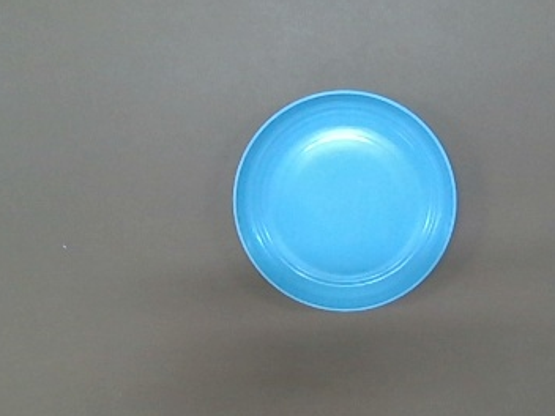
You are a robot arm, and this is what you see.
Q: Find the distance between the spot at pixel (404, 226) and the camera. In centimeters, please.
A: I'd estimate 55 cm.
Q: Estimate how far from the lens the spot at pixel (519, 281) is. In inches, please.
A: 22 in.
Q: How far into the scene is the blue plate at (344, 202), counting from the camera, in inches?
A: Around 22 in.
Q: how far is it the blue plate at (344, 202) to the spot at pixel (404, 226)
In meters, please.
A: Best guess: 0.06 m.
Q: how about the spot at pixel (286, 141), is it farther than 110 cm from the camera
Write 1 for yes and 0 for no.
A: 0
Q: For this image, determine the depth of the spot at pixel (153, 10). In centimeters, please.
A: Looks like 56 cm.
